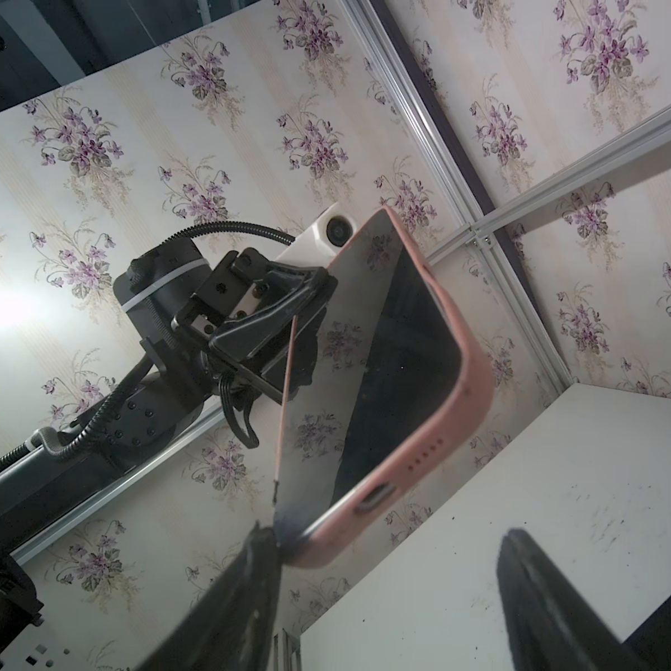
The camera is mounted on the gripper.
[INFO] L/R of the salmon-pink matte phone case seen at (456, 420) w.r.t. gripper: Right.
[INFO] required vertical TCP shift to the salmon-pink matte phone case, wrist frame: 3.9 cm up.
[INFO] the salmon-pink matte phone case camera distance: 7.5 cm.
